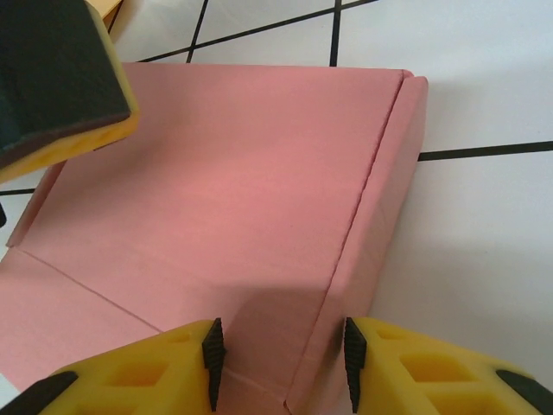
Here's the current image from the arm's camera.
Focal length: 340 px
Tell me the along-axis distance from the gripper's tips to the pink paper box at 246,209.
Close to 3.2 cm.
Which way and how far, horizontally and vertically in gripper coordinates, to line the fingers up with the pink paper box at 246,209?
It's 1.2 cm left and 2.3 cm up.
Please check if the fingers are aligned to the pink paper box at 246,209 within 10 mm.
No
